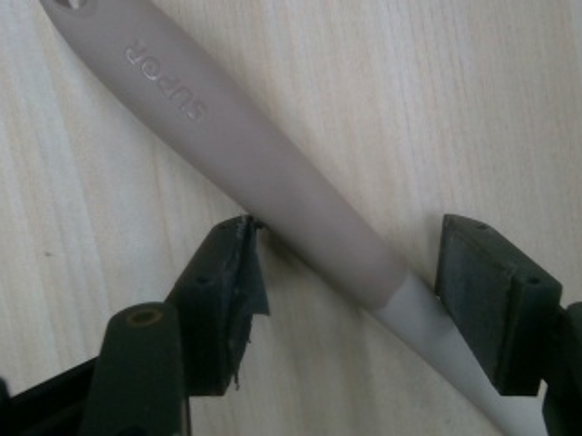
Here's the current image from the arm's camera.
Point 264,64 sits 109 mm from the camera.
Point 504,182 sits 109 mm from the camera.
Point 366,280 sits 90 mm from the camera.
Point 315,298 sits 115 mm from the camera.
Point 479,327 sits 76 mm from the camera.
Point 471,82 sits 107 mm from the camera.
